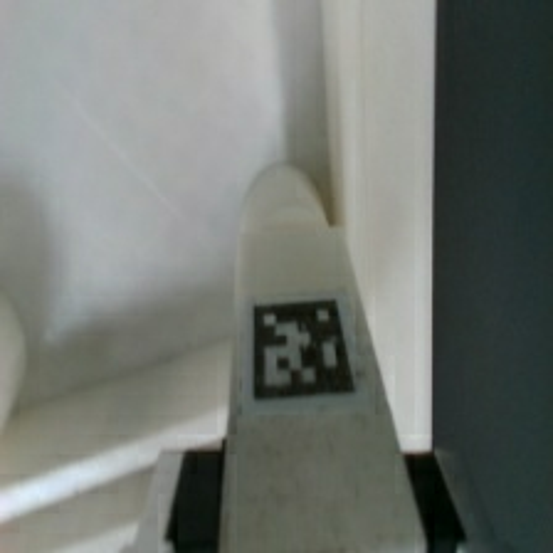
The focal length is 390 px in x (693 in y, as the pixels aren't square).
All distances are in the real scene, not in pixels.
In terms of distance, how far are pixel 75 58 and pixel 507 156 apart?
0.502 feet

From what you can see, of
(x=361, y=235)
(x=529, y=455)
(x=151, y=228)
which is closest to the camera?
(x=361, y=235)

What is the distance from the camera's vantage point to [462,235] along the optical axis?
0.503 ft

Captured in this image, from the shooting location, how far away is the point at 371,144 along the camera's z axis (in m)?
0.11

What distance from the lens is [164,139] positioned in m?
0.13

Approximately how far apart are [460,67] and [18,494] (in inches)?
6.84

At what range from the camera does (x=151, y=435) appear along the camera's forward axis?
0.13 meters

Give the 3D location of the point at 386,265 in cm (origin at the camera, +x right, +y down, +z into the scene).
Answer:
(3.3, -0.1, 12.1)

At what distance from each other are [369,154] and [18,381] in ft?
0.43

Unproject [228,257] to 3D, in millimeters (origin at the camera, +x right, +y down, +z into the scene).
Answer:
(-19, -3, 143)

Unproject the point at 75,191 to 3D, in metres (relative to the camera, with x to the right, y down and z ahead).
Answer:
(-0.070, -0.015, 0.133)

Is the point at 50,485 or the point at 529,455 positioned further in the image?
the point at 529,455

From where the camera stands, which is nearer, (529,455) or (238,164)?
(238,164)

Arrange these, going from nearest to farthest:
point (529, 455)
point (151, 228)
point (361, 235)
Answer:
point (361, 235) → point (151, 228) → point (529, 455)

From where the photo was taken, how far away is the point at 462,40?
13.6 cm

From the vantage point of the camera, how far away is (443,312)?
161mm

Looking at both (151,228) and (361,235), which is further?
(151,228)

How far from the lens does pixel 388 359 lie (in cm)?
12.9

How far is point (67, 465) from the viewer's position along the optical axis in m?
0.13

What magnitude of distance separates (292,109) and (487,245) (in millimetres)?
85

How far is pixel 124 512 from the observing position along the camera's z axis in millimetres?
136

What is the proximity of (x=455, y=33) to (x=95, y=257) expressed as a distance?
0.13 m
